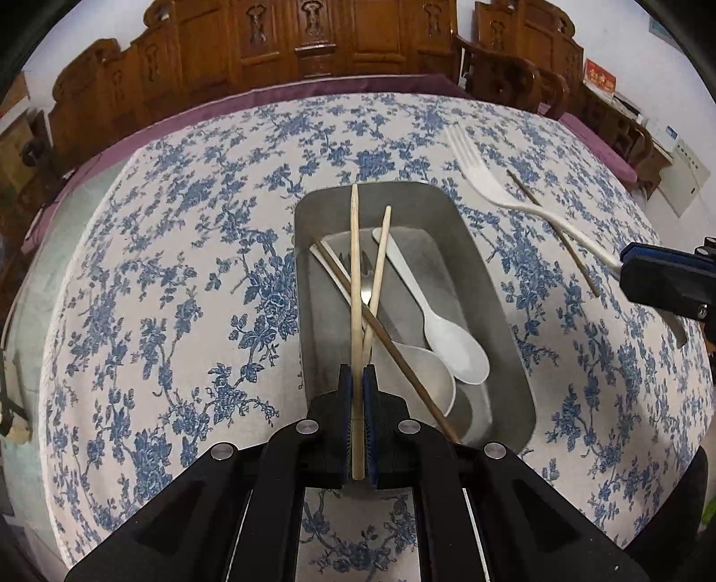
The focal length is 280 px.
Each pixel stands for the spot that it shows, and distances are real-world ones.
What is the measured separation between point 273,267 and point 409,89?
0.90 metres

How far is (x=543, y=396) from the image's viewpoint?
0.573 feet

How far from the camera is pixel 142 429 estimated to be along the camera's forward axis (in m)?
0.16

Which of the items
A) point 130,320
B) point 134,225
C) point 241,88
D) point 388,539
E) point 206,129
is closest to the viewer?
point 388,539

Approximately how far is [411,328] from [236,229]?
196 mm

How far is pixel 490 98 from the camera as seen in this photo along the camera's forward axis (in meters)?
0.65

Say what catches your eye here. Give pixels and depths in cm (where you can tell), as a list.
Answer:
- pale bamboo chopstick [355, 268]
- metal tray [500, 313]: 15.4 cm
- dark brown chopstick [399, 359]: 15.7 cm
- white plastic spoon [451, 344]: 18.2 cm
- counter [179, 268]: 23.4 cm

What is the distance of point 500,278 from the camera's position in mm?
226

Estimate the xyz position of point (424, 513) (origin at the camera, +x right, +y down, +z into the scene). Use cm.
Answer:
(1.5, 4.8, 4.9)

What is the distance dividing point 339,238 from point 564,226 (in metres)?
0.19

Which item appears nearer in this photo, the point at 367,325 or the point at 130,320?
the point at 367,325

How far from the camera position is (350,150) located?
0.32m

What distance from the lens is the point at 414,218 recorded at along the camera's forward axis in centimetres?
23.8

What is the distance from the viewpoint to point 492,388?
0.17 metres

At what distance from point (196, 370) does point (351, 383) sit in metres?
0.14

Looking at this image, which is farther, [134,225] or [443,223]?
[134,225]

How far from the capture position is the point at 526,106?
0.51 meters

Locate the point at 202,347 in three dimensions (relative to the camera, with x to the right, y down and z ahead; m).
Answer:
(-0.125, 0.035, 0.196)
